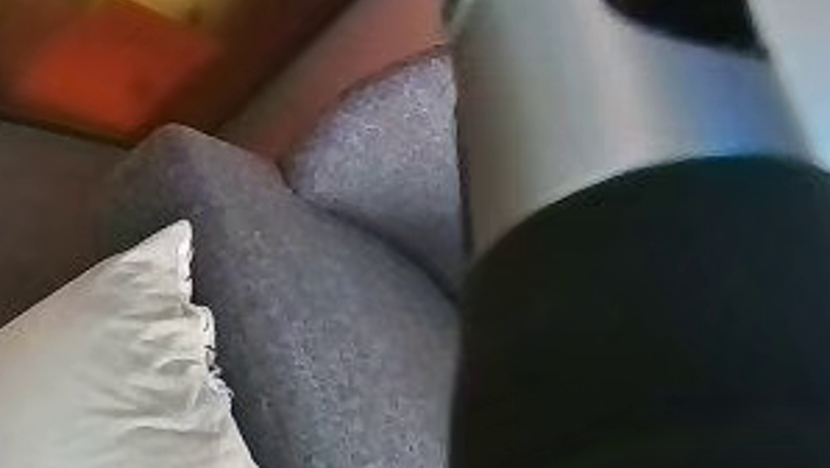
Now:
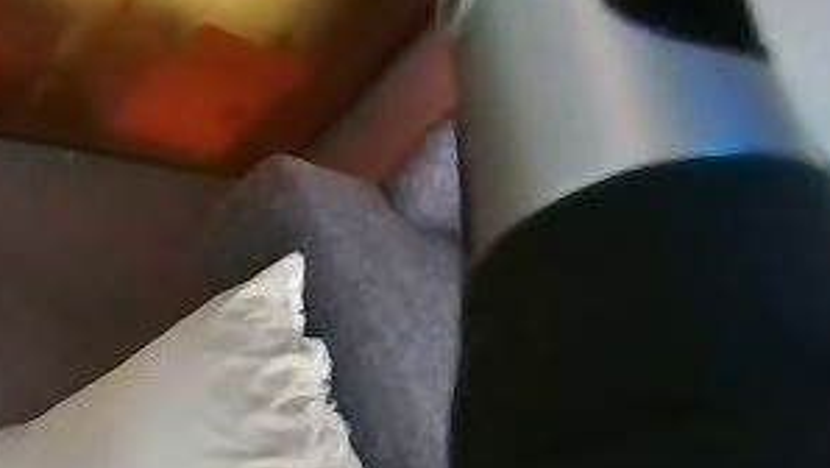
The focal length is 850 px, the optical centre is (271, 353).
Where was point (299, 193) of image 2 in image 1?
[190, 163]
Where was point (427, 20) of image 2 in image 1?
[343, 6]
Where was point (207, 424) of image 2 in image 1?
[85, 383]
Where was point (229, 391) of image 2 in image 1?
[110, 352]
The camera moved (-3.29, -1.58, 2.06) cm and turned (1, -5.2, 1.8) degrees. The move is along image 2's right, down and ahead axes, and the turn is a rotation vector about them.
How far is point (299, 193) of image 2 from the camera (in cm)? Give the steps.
Match in image 1: (190, 163)
Lens distortion: small
Corrected for the turn = (190, 163) rotated by (-1, 5.2, -1.8) degrees = (262, 181)
Shift in x = 262 − 299 = -37 px
Pixels from centre = 262 − 271 = -9 px
Depth = (focal length × move right − pixels from centre × move ahead) ÷ shift = (850 × (-3.29) − (-9) × 2.06) ÷ (-37) = (-2796.5 − (-18.54)) ÷ (-37) = -2777.96 ÷ (-37) = 75.1 cm
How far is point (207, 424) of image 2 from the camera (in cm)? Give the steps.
Match in image 1: (85, 383)
Lens distortion: small
Corrected for the turn = (85, 383) rotated by (-1, 5.2, -1.8) degrees = (166, 402)
Shift in x = 166 − 207 = -41 px
Pixels from centre = 166 − 271 = -105 px
Depth = (focal length × move right − pixels from centre × move ahead) ÷ shift = (850 × (-3.29) − (-105) × 2.06) ÷ (-41) = (-2796.5 − (-216.3)) ÷ (-41) = -2580.2 ÷ (-41) = 62.9 cm
